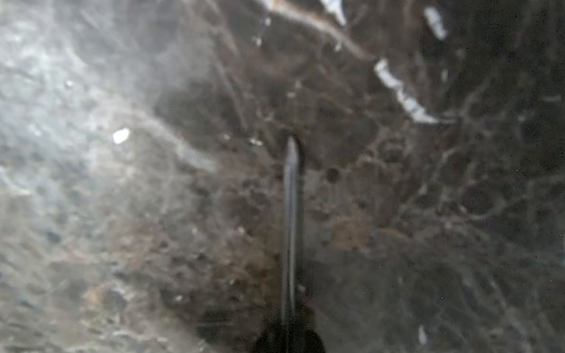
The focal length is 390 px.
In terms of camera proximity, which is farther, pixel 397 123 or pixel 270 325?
pixel 270 325

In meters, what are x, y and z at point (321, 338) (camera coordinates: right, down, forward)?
(0.009, 0.036, 0.100)

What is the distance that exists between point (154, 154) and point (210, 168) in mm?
11

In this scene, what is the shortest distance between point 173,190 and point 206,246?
1.5 cm

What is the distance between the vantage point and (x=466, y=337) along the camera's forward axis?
10.5cm

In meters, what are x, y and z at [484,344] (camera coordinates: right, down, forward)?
(0.053, 0.040, 0.107)

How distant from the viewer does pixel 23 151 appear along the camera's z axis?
7.4cm

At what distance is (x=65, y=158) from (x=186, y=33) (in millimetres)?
33

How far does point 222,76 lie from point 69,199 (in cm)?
3.9

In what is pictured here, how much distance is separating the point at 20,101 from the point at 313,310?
75mm

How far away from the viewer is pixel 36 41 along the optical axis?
6.5 cm

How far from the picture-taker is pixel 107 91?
7.0 cm

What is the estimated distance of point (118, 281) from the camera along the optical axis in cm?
8.9

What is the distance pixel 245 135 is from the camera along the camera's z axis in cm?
7.6

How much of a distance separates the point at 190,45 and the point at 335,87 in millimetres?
28

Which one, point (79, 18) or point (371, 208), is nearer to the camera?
point (79, 18)

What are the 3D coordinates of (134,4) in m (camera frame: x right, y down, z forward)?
(-0.025, -0.027, 0.063)

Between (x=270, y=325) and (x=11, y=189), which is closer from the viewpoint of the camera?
(x=11, y=189)

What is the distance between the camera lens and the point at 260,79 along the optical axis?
0.232ft

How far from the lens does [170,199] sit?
81mm

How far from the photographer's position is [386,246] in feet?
0.30
